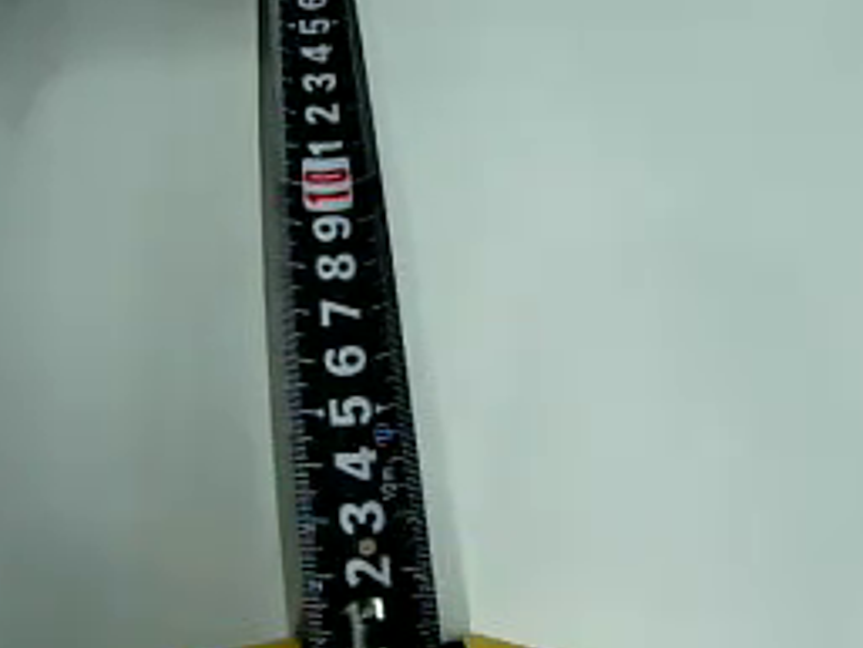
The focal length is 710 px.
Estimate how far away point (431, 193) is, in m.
0.163
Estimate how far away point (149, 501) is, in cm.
13.7
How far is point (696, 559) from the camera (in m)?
0.130
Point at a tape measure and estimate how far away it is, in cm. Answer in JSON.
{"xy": [350, 461], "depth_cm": 12.1}
